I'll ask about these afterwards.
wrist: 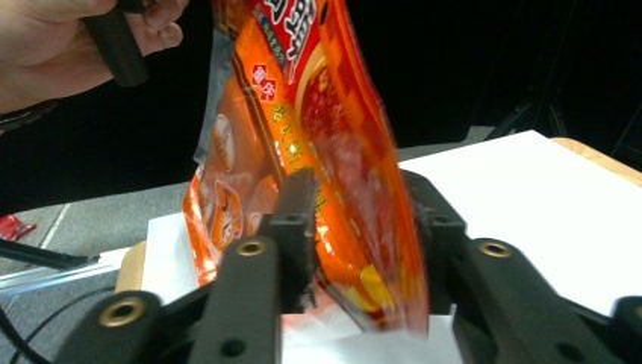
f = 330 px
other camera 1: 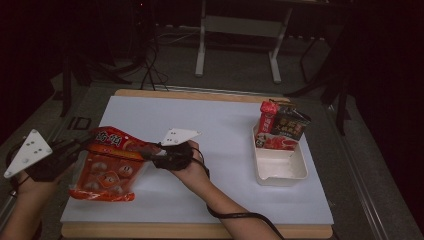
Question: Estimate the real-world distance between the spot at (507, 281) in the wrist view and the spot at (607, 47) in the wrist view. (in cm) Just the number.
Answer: 140.7

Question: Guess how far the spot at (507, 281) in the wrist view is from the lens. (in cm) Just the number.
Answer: 6.0

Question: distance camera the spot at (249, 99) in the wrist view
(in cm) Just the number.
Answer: 18.5

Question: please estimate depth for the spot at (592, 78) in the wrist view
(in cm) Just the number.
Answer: 111.7

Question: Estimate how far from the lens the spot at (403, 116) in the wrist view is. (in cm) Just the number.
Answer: 122.3

